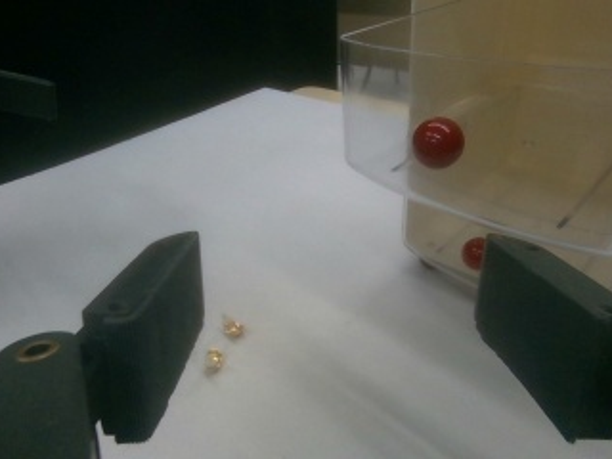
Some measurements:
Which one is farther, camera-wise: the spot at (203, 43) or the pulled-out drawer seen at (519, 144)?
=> The more distant is the spot at (203, 43).
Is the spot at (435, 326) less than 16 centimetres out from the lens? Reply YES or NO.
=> NO
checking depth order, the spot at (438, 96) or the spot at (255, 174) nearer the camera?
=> The spot at (438, 96) is nearer.
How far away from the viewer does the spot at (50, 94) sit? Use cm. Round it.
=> 27 centimetres from the camera.
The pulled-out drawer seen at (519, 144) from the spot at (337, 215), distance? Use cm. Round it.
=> Around 24 centimetres.
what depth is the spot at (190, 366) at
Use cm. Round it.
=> Its depth is about 24 centimetres.
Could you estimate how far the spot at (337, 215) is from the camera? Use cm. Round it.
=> The camera is 37 centimetres from the spot at (337, 215).
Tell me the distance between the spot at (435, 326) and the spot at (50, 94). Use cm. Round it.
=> I'd say 29 centimetres.
